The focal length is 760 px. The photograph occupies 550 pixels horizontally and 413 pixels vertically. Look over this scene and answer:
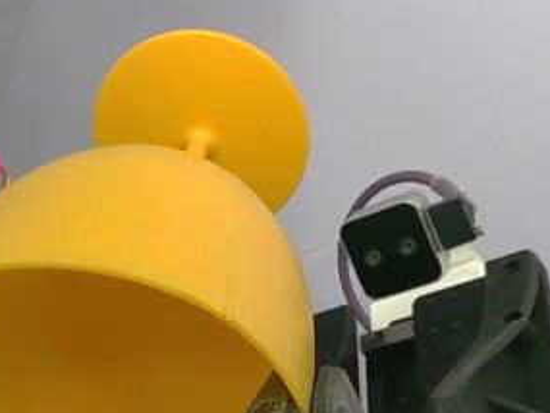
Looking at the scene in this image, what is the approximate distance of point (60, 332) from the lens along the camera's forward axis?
0.544 feet

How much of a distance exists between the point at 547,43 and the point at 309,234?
1.096ft

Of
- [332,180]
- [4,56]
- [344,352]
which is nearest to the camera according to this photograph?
[344,352]

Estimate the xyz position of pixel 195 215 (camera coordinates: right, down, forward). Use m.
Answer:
(-0.013, 0.002, 0.129)

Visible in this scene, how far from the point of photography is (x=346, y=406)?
11.7 cm

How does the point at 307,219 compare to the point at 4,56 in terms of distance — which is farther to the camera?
the point at 4,56

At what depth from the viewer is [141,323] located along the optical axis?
0.561 feet

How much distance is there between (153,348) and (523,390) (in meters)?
0.15

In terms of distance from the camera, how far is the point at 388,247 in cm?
35.6

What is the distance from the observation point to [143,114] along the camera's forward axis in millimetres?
264

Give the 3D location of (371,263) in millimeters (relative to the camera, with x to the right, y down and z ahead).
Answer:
(47, 28, 361)

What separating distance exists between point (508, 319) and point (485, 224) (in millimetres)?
567

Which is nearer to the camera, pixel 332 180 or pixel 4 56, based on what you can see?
pixel 332 180

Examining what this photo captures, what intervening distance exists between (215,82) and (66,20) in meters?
0.76

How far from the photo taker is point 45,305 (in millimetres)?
163

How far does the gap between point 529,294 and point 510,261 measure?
0.083ft

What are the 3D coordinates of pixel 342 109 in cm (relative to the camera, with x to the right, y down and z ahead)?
(7.6, -10.6, 85.0)

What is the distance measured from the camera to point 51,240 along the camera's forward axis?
11.9 cm

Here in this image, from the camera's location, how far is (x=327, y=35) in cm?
83.8

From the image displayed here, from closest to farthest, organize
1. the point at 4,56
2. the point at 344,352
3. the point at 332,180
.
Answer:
the point at 344,352 < the point at 332,180 < the point at 4,56

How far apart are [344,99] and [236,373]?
2.286 feet

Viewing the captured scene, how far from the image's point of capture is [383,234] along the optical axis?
0.35m
